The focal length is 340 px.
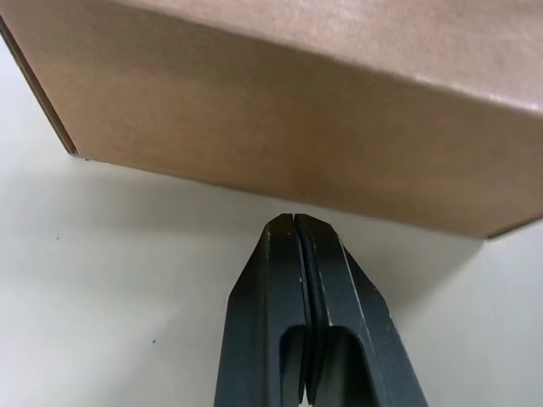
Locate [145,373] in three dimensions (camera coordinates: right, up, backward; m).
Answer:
(-0.033, -0.044, -0.086)

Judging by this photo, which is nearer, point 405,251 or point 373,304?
point 373,304

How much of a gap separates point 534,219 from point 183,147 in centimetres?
11.0

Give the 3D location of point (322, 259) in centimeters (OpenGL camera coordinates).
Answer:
(1.1, -1.1, -6.8)

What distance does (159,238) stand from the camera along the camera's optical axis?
0.098 m

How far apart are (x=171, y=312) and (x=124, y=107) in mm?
55

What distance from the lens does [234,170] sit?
0.095 meters

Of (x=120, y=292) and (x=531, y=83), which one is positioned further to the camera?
(x=120, y=292)

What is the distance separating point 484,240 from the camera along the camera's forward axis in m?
0.122

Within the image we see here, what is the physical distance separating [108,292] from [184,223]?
28mm

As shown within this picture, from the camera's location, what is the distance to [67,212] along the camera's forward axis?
9.8cm

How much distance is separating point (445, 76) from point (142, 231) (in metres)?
0.085

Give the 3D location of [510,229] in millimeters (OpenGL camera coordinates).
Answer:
(83, -9, -114)

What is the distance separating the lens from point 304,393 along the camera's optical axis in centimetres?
6.4

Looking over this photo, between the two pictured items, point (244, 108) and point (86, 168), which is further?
point (86, 168)

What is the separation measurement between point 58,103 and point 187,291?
5.8 cm

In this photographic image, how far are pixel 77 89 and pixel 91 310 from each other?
5.8 centimetres

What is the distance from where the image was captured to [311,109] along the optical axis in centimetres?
6.6

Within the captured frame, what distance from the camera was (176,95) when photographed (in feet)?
0.223

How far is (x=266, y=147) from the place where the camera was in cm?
8.0

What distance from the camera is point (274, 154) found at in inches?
3.28
